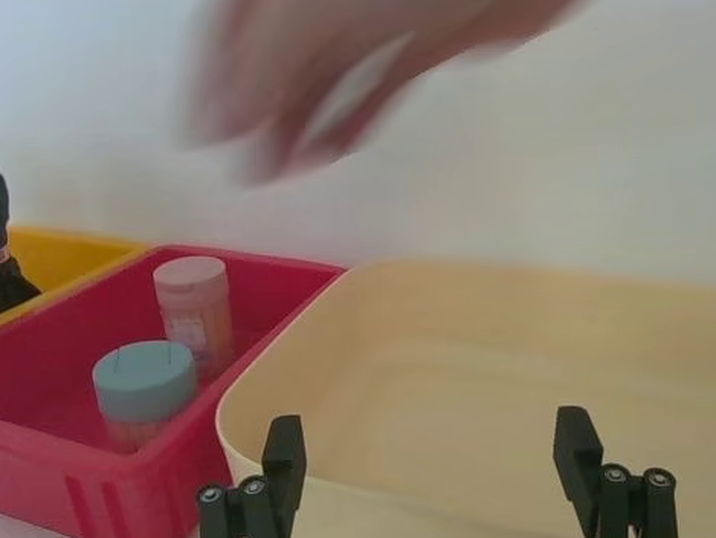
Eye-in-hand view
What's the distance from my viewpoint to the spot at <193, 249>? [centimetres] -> It's about 52.1 centimetres away.
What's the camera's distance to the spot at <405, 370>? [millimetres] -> Roughly 451 millimetres.
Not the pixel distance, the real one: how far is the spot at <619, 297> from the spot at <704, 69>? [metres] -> roughly 0.156 metres
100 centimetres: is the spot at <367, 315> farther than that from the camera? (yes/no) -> No
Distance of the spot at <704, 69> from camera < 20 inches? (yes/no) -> Yes
